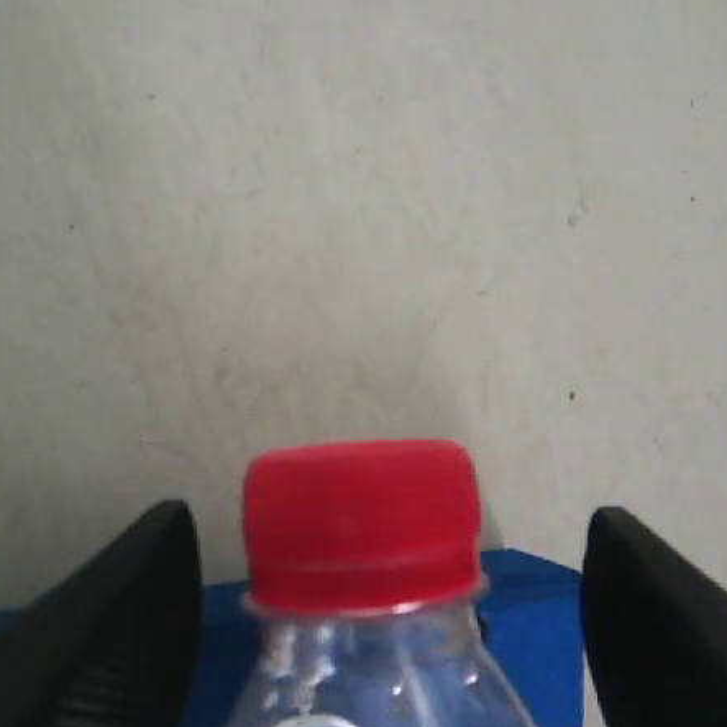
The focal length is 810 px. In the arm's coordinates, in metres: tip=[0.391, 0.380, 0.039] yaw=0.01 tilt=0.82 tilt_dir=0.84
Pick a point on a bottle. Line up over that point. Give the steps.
Bottle: pixel (374, 680)
Where the gripper would land: (238, 550)
Error right in the picture: about -0.016 m (measured parallel to the ground, though from here the point appears right of the landing spot)
Error up in the picture: about -0.013 m
Picture right, in the arm's axes = (cos(yaw), sin(yaw)) = (cos(0.01), sin(0.01)) = (1.000, 0.010)
Picture up, in the arm's axes = (-sin(yaw), cos(yaw)) = (-0.010, 1.000)
Move = error right * picture right + error up * picture up = -0.016 * (1.000, 0.010) + (-0.013) * (-0.010, 1.000) = (-0.016, -0.013) m
New position = tip + move = (0.391, 0.380) + (-0.016, -0.013) = (0.375, 0.367) m
Distance to move = sqrt((-0.016)^2 + (-0.013)^2) = 0.021 m
Already lined up (within 0.02 m)? 0.021 >= 0.02, so no
